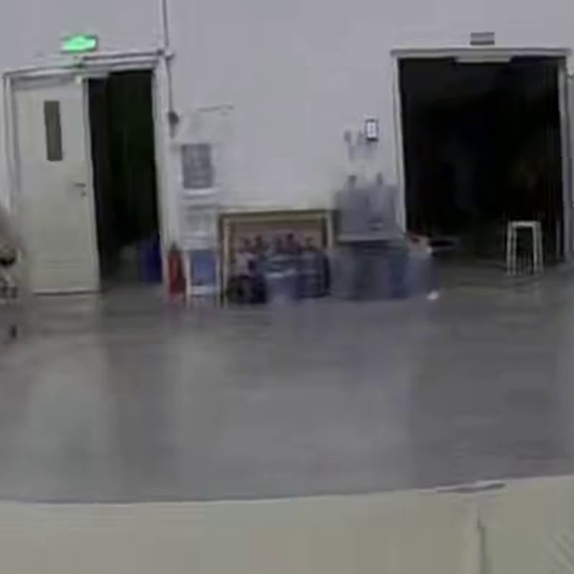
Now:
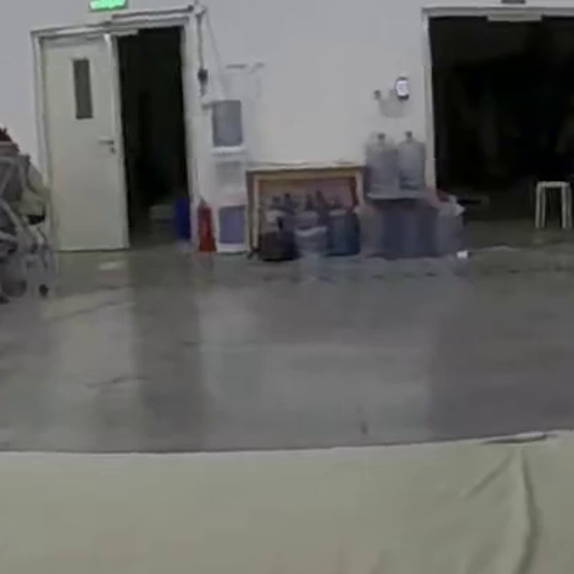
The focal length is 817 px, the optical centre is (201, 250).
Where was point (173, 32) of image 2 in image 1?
[143, 74]
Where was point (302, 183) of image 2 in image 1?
[273, 226]
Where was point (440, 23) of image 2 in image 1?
[409, 65]
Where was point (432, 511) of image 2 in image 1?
[383, 560]
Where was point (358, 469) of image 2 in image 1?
[312, 518]
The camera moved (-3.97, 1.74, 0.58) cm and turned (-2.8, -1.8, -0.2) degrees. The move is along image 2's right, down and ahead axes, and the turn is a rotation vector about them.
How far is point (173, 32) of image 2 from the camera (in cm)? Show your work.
Match in image 1: (143, 74)
Lens distortion: small
Corrected for the turn = (143, 74) rotated by (2.8, 1.8, 0.2) degrees = (169, 32)
Parallax in x = 169 - 173 = -4 px, too small to triangulate
Estimated depth ≈ 713.5 cm
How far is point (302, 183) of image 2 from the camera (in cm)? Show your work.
Match in image 1: (273, 226)
Lens distortion: small
Corrected for the turn = (273, 226) rotated by (2.8, 1.8, 0.2) degrees = (299, 186)
Parallax in x = 299 - 302 = -3 px, too small to triangulate
Estimated depth ≈ 665.7 cm
